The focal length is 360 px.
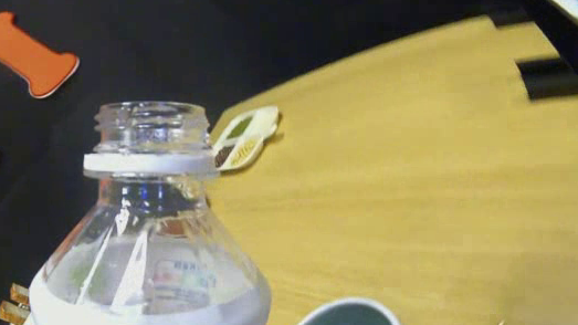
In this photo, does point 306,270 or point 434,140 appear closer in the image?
point 306,270

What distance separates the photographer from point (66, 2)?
0.717 metres

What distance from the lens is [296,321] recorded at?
29.7 centimetres

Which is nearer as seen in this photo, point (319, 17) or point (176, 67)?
point (176, 67)

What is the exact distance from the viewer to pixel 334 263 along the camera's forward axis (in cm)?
33.6

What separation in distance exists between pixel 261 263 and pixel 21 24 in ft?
2.614

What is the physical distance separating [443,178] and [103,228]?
13.78 inches

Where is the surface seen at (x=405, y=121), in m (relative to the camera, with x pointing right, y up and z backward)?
(0.157, 0.067, -0.462)

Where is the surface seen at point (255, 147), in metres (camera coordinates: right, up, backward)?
(-0.053, 0.027, -0.591)

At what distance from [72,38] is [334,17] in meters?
0.707

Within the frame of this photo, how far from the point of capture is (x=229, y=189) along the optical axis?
0.542m

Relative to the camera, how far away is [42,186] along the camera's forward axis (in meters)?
0.569

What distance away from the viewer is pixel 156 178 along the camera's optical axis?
0.250ft

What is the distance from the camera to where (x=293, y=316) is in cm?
30.3

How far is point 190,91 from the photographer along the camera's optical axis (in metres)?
0.860

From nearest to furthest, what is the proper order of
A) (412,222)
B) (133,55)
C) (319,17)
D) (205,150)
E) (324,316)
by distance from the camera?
(205,150) → (324,316) → (412,222) → (133,55) → (319,17)

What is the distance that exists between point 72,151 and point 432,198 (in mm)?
638
